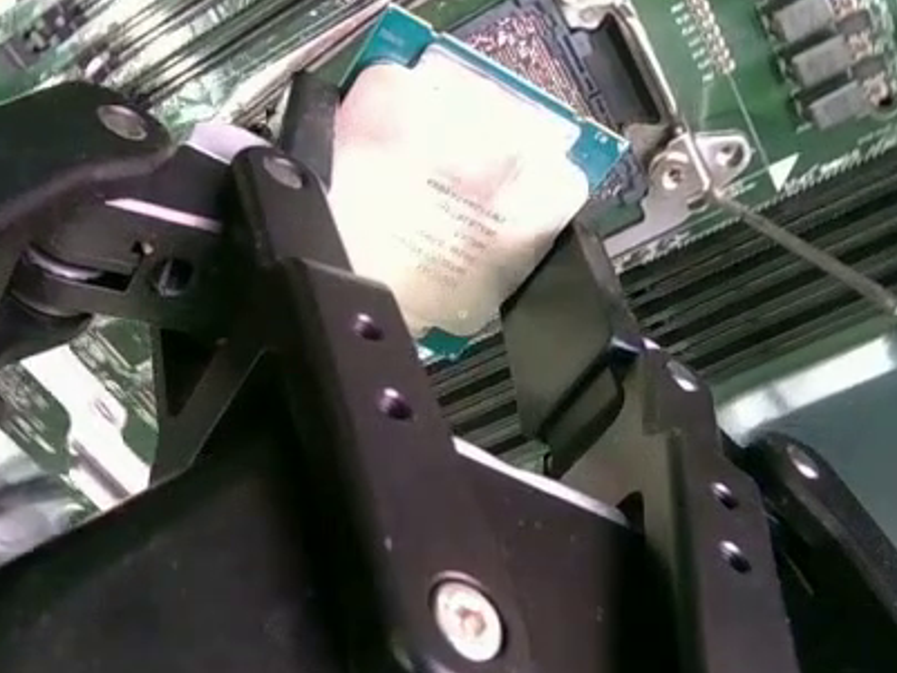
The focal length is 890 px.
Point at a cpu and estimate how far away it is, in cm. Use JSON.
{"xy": [455, 184], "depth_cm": 14.3}
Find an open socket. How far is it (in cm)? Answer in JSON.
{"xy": [571, 48], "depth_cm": 17.3}
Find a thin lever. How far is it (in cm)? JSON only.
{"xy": [822, 262], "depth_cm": 19.8}
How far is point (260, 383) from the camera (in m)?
0.089
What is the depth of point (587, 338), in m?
0.130
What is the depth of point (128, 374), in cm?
22.2
